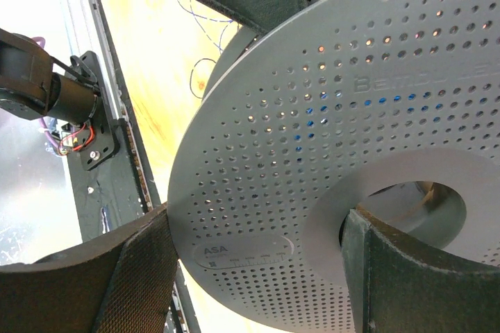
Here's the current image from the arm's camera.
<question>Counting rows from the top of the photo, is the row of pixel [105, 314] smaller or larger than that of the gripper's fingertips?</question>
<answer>larger</answer>
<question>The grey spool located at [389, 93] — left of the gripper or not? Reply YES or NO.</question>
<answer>NO</answer>
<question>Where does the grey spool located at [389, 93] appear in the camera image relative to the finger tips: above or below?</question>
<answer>above</answer>
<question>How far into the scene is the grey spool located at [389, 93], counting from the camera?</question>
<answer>9.1 centimeters</answer>
